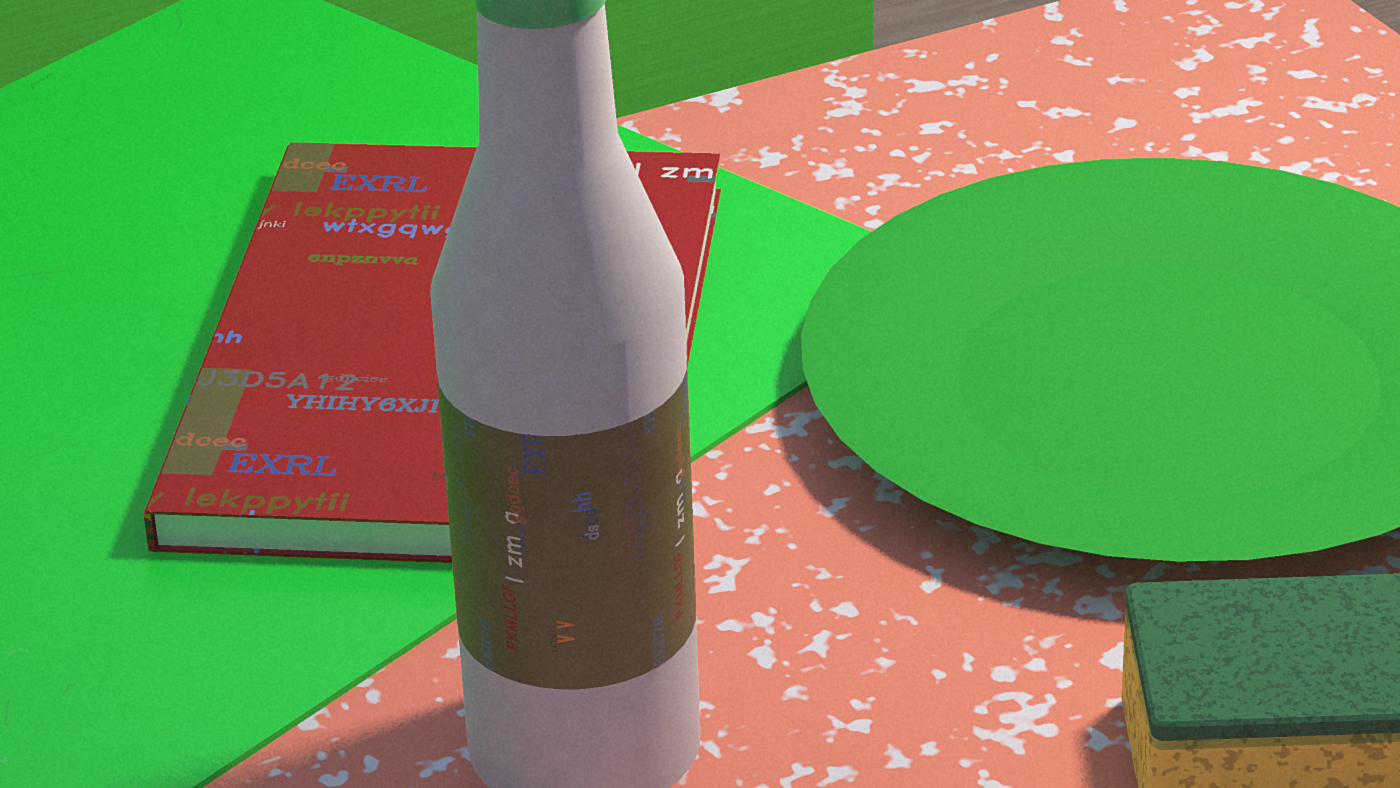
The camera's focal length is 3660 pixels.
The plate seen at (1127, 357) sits 107.1 cm from the camera.
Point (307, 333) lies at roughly 107.6 cm from the camera.
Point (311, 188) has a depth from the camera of 114.6 cm.
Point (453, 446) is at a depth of 87.2 cm.
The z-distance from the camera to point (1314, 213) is 111.8 cm.
